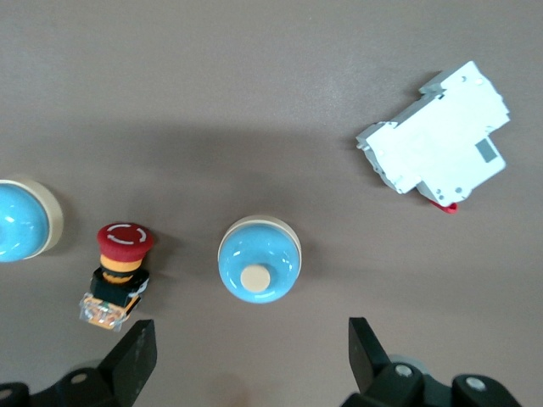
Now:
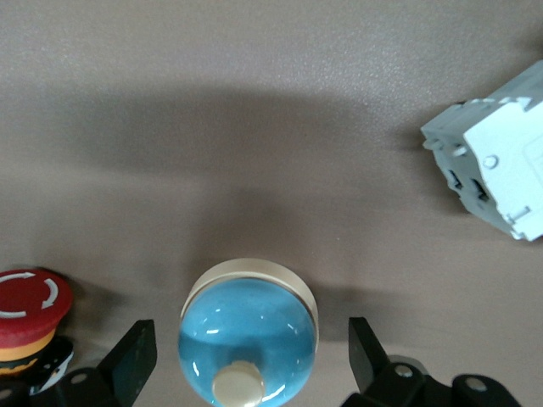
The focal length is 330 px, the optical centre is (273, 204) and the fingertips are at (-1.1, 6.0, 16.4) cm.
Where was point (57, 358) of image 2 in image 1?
[141, 278]
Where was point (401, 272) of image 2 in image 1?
[350, 222]
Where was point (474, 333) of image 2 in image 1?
[395, 260]
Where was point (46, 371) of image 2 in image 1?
[136, 284]
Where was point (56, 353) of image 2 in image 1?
[141, 275]
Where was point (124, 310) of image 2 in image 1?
[182, 250]
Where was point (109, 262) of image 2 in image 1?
[174, 219]
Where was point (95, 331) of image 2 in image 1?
[162, 265]
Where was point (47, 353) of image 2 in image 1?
[137, 274]
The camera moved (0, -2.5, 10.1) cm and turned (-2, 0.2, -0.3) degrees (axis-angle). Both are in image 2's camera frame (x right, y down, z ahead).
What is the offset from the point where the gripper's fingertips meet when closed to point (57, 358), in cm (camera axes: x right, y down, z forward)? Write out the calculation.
In image 1: (141, 278)
Lens distortion: small
With the camera's turn undone = (141, 278) rotated by (2, -0.2, 0.3) degrees = (140, 265)
Shift in y = 265 - 358 = -93 px
Pixels from centre = 265 - 204 = 61 px
Depth = (focal length × move down - pixels from centre × move ahead) / shift = (330 × (-2.5) - 61 × 10.1) / (-93) = (-825 - 616.1) / (-93) = -1441.1 / (-93) = 15.5 cm
Right of the camera ≈ -10.3 cm
Down from the camera ≈ 7.3 cm
Offset = (right, down, depth) - fingertips = (-10.3, 7.3, 15.5) - (-1.1, 6.0, 16.4) = (-9.2, 1.3, -0.9) cm
Between the fingers? no
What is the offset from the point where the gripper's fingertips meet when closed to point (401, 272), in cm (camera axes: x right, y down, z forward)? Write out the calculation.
In image 1: (350, 222)
Lens distortion: small
With the camera's turn undone = (350, 222) rotated by (2, -0.2, 0.3) degrees = (349, 211)
Shift in y = 211 - 272 = -61 px
Pixels from centre = 211 - 204 = 7 px
Depth = (focal length × move down - pixels from centre × move ahead) / shift = (330 × (-2.5) - 7 × 10.1) / (-61) = (-825 - 70.7) / (-61) = -895.7 / (-61) = 14.7 cm
Right of the camera = (x - centre x) × depth / focal length = (401 - 273) × 14.7 / 330 = 5.7 cm
Down from the camera = (y - centre y) × depth / focal length = (272 - 204) × 14.7 / 330 = 3.0 cm
Offset = (right, down, depth) - fingertips = (5.7, 3.0, 14.7) - (-1.1, 6.0, 16.4) = (6.8, -3.0, -1.7) cm
Between the fingers? no
